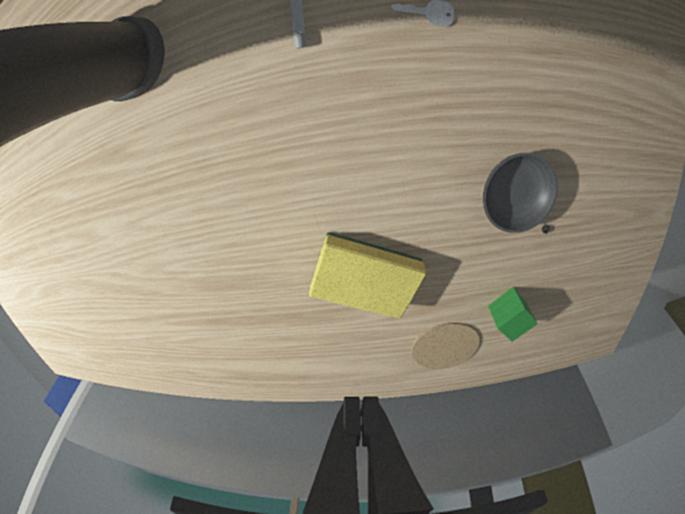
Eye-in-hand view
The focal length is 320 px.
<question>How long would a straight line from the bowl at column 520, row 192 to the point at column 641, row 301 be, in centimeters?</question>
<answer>190.0</answer>
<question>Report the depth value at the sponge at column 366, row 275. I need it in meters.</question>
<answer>0.330</answer>
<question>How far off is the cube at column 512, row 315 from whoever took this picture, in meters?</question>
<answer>0.340</answer>
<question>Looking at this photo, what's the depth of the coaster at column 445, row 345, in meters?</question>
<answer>0.421</answer>
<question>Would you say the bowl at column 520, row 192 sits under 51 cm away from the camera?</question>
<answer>yep</answer>
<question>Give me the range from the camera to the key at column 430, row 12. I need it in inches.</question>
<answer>8.1</answer>
